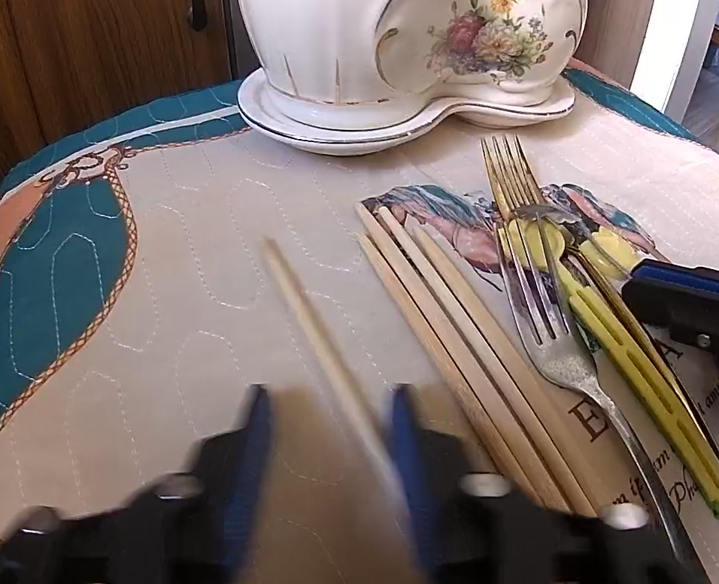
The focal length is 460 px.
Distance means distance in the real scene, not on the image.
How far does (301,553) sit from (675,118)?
1407 millimetres

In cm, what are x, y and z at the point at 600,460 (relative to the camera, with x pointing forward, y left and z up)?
(11.9, -7.3, -5.0)

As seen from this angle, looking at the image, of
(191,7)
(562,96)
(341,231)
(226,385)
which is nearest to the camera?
(226,385)

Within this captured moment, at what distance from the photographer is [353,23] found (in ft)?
0.470

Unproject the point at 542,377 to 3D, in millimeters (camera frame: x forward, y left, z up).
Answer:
(138, -59, -27)

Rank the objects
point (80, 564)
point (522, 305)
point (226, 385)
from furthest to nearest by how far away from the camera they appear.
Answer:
1. point (522, 305)
2. point (226, 385)
3. point (80, 564)

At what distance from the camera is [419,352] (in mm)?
143

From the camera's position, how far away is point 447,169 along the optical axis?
0.205 meters

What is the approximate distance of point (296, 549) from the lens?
0.336 feet

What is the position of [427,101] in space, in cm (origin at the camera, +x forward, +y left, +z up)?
(20.0, -3.2, 8.8)

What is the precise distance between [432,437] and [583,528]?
39 mm

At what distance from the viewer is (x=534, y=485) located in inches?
4.53

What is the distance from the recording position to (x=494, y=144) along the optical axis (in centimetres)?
22.0

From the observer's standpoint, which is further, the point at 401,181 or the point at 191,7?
the point at 191,7

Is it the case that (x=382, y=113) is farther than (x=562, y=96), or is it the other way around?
(x=562, y=96)

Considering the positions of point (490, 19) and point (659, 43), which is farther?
point (659, 43)

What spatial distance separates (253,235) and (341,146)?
52 millimetres

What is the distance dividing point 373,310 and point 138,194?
11.5 cm

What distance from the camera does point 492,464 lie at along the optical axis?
0.393 feet

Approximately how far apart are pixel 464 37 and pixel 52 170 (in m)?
0.208

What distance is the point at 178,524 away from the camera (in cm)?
6.8

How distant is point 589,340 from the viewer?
14.6 centimetres

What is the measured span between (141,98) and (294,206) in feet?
0.919
